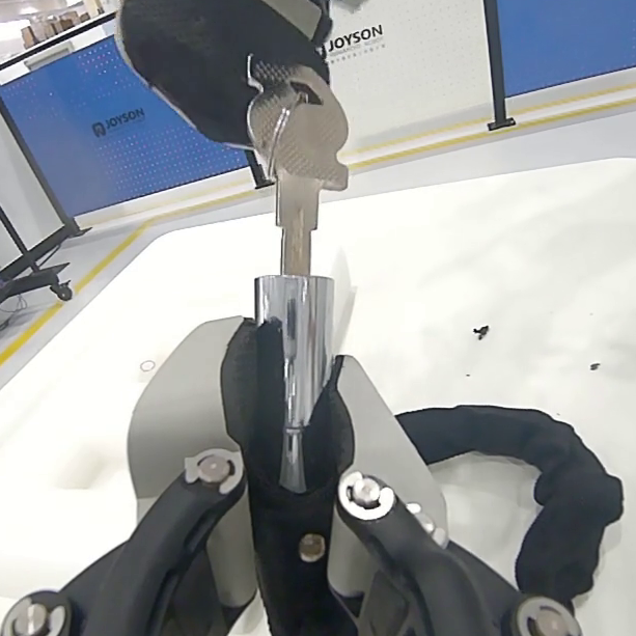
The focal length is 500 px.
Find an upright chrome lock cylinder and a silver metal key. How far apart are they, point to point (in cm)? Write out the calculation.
Upright chrome lock cylinder: at (293, 350), depth ≈ 10.7 cm
Silver metal key: at (300, 143), depth ≈ 11.9 cm
Difference in the image plane ≈ 5.0 cm
Depth difference = 11.9 - 10.7 = 1.2 cm
Straight-line distance = √(difference in the image plane² + depth difference²) = √(5.0² + 1.2²) = 5.1 cm
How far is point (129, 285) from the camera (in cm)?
57.3
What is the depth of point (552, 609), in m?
0.072
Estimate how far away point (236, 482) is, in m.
0.088
